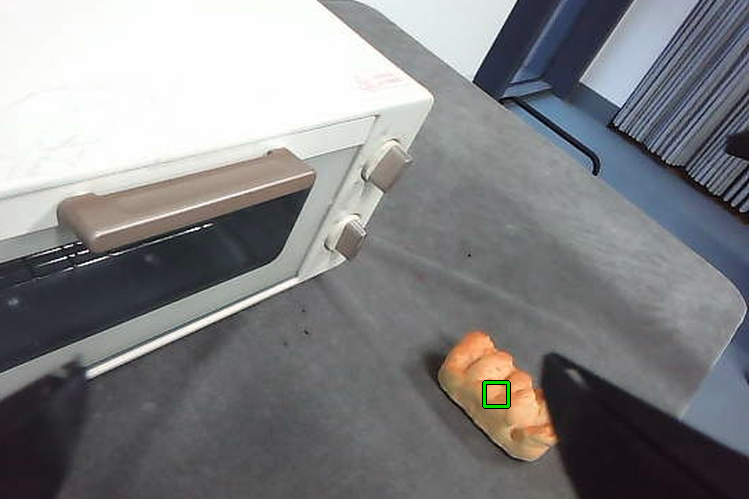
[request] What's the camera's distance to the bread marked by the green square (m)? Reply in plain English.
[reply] 0.492 m.
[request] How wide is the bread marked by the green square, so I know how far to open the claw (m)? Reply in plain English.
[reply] The bread marked by the green square: about 0.058 m.
